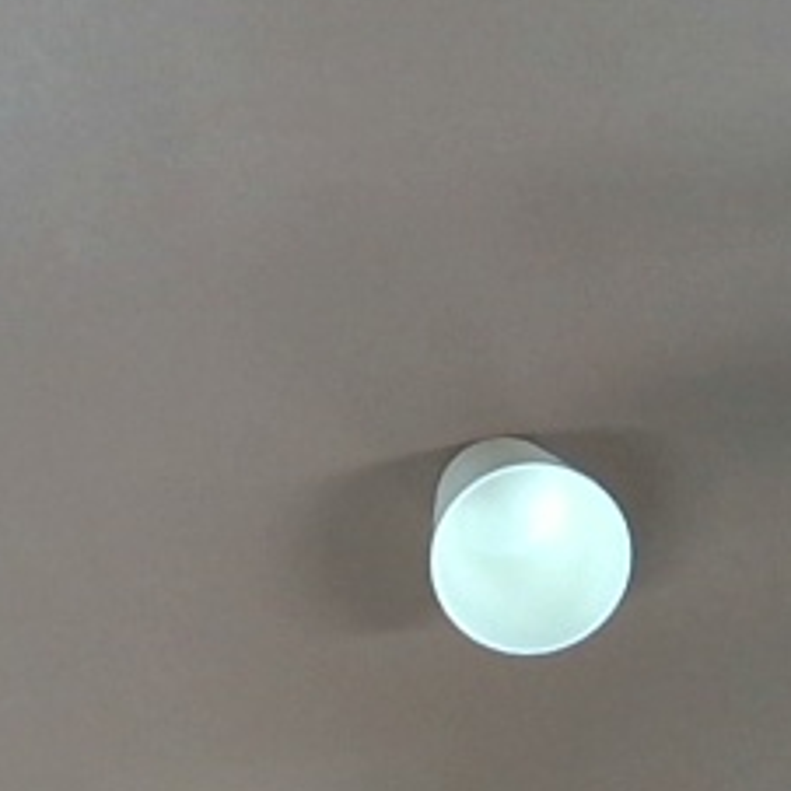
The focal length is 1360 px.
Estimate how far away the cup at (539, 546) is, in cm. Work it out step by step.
True span: about 7.5 cm
Edge pixels: (432, 546), (631, 546)
Apparent span = 631 - 432 = 199 px
Distance = focal length * true span / apparent span = 1360 * 7.5 / 199 = 51.3 cm
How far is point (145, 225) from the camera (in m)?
0.579
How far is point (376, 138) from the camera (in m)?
0.572
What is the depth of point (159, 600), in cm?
61.2
